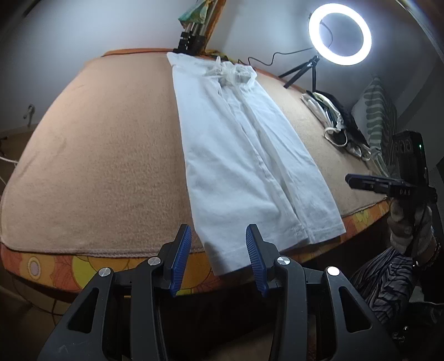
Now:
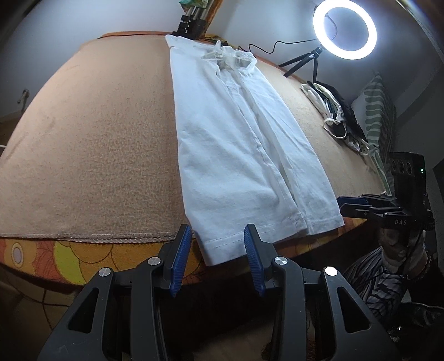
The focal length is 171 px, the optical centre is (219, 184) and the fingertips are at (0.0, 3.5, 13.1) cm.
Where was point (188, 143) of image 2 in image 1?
[195, 164]
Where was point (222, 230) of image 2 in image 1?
[228, 243]
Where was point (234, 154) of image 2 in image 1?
[238, 172]
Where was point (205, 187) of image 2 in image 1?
[212, 204]
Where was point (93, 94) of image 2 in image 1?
[102, 116]
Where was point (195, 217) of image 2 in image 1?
[203, 232]
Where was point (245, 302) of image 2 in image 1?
[251, 309]
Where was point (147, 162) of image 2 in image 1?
[158, 182]
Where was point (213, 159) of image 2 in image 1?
[218, 178]
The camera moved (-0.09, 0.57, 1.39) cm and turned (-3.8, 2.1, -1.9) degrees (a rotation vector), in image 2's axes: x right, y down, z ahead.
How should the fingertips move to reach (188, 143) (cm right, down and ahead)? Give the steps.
In image 1: (195, 164)
Lens distortion: small
Corrected for the turn = (195, 164) rotated by (3.8, -2.1, 1.9) degrees = (189, 151)
Disparity in y = 151 - 143 = 8 px, too small to triangulate
Depth ≈ 15.5 cm
Right of the camera = (x - centre x) × depth / focal length = (188 - 219) × 15.5 / 171 = -2.8 cm
Down from the camera = (y - centre y) × depth / focal length = (143 - 184) × 15.5 / 171 = -3.7 cm
Offset = (right, down, depth) - fingertips = (-2.8, -3.7, 15.5) - (0.0, 3.5, 13.1) = (-2.8, -7.2, 2.4) cm
Would closing now pinch that exact spot? no
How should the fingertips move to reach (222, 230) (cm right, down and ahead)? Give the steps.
In image 1: (228, 243)
Lens distortion: small
Corrected for the turn = (228, 243) rotated by (3.8, -2.1, 1.9) degrees = (220, 231)
Disparity in x = 220 - 222 = -2 px, too small to triangulate
Depth ≈ 12.4 cm
Right of the camera = (x - centre x) × depth / focal length = (222 - 219) × 12.4 / 171 = 0.2 cm
Down from the camera = (y - centre y) × depth / focal length = (230 - 184) × 12.4 / 171 = 3.3 cm
Offset = (right, down, depth) - fingertips = (0.2, 3.3, 12.4) - (0.0, 3.5, 13.1) = (0.2, -0.2, -0.7) cm
Would closing now pinch that exact spot? yes
